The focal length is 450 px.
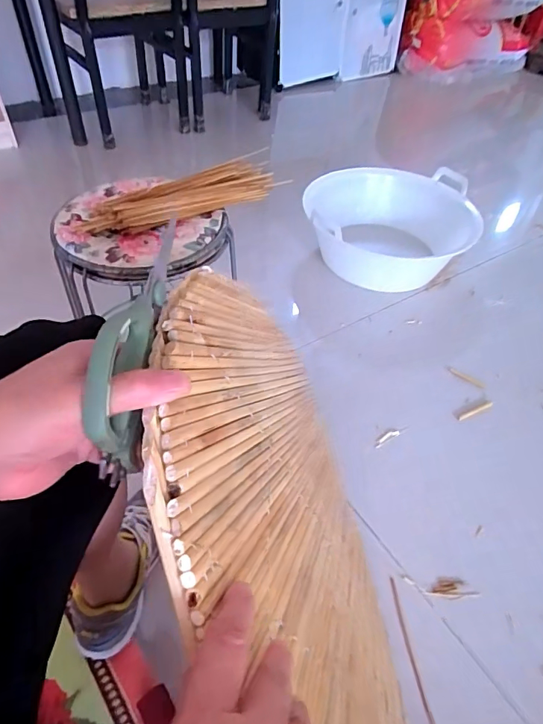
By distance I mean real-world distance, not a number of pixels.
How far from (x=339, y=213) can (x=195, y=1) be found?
1.057 metres

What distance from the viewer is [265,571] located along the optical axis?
288 millimetres

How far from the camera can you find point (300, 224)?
1881mm

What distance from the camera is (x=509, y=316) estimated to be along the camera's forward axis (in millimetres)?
1164

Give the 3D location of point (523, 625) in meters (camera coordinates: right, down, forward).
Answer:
(0.369, 0.385, 0.659)

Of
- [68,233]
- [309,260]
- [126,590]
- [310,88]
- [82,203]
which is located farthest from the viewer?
[310,88]

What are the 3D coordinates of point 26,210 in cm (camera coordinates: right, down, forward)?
(-104.3, -64.3, 191.4)

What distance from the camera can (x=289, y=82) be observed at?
7.801 feet

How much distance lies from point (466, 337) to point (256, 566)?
0.956 metres

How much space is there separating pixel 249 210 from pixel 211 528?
184.0cm

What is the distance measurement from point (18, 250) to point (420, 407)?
179.6 cm

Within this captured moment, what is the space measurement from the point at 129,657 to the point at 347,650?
0.371 m

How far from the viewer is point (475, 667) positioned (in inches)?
24.59

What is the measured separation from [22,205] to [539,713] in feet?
7.342

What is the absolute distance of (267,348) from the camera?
509 millimetres

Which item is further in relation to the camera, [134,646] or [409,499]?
[409,499]

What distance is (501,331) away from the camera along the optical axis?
3.689 feet

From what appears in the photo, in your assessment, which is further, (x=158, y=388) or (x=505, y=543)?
(x=505, y=543)

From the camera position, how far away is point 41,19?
1786mm

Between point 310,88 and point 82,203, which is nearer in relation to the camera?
point 82,203

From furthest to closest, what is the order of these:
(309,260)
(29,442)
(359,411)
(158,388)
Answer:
(309,260), (359,411), (158,388), (29,442)

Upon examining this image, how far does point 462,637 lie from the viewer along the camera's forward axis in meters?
0.647

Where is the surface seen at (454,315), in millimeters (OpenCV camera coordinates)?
(468, -119, 1150)
